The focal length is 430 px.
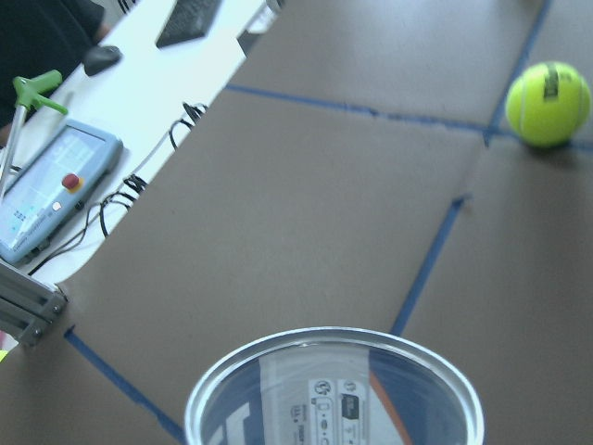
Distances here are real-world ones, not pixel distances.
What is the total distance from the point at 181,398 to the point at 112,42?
1.086m

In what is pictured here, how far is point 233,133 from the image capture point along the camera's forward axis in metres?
0.605

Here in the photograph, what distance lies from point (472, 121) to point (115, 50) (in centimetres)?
97.4

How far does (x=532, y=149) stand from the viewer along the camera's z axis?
423 millimetres

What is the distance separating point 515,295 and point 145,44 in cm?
106.7

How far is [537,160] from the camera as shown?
16.32 inches

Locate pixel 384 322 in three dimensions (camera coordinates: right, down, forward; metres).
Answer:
(0.078, 0.086, 0.381)

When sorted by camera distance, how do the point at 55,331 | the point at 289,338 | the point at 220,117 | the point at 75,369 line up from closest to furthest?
the point at 289,338, the point at 75,369, the point at 55,331, the point at 220,117

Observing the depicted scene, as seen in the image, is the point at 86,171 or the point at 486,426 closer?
the point at 486,426

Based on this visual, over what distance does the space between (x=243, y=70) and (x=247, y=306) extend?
1.337 feet

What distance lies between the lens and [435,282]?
385 mm

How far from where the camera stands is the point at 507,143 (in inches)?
17.21

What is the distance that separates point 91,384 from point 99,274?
0.141 m

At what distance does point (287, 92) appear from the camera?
0.612m

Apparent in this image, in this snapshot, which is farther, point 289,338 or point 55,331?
point 55,331

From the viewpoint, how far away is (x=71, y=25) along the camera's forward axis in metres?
1.193

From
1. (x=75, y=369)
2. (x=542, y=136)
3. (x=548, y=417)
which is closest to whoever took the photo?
(x=548, y=417)

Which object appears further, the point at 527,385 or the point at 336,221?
the point at 336,221

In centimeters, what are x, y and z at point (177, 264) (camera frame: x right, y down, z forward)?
(-14.0, 4.6, 50.6)

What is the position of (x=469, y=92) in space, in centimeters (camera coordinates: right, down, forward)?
(19.7, -15.2, 49.2)

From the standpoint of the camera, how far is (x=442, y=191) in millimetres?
433

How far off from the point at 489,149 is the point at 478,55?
0.500ft

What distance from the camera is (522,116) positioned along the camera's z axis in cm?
39.8
